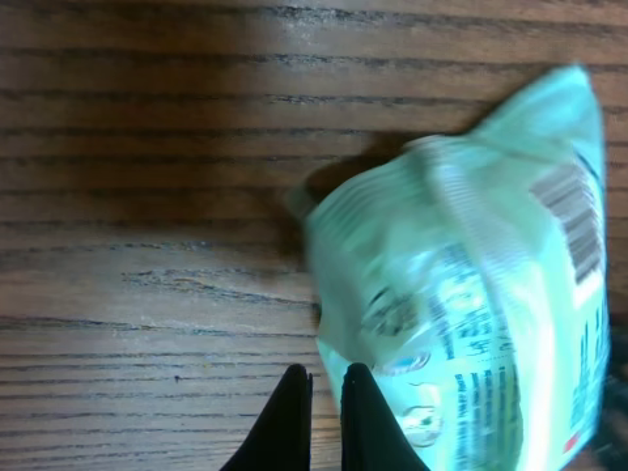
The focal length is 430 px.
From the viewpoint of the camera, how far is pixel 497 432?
0.090 meters

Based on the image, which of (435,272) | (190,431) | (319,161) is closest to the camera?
(435,272)

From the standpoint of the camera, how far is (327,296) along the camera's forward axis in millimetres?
103

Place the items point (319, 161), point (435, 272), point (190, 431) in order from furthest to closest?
1. point (190, 431)
2. point (319, 161)
3. point (435, 272)

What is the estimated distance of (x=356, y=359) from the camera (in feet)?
0.295

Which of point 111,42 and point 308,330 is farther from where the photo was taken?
point 308,330

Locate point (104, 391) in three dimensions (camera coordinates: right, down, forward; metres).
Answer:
(-0.057, 0.042, 0.115)

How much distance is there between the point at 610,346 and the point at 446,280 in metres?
0.091

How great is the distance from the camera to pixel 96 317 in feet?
0.347

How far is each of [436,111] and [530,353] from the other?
59 millimetres

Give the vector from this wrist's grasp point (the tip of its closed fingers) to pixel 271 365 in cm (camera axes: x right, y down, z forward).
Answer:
(-1.3, 0.4, 2.8)

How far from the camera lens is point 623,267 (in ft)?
0.454

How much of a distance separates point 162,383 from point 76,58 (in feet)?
0.274

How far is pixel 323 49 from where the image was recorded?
92 mm

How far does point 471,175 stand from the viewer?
0.091 meters

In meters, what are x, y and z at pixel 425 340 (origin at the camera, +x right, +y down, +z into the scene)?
(0.022, 0.021, 0.083)

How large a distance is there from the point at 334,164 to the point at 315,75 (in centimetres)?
2.1

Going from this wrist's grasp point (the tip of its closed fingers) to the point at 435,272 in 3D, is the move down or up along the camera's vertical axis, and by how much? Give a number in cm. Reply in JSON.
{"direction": "up", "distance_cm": 2.7}

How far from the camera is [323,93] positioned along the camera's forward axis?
96mm

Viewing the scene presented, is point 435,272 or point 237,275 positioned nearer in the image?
point 435,272

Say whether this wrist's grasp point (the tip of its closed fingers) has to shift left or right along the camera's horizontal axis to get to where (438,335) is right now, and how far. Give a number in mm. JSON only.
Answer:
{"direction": "right", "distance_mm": 24}

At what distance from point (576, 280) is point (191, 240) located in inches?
3.42

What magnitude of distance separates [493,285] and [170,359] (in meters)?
0.084

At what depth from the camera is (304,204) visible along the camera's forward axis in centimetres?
10.6

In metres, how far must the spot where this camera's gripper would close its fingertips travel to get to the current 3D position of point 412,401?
0.021

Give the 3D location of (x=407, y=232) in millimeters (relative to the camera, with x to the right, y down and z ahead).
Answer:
(19, -1, 85)

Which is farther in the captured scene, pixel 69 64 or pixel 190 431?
pixel 190 431
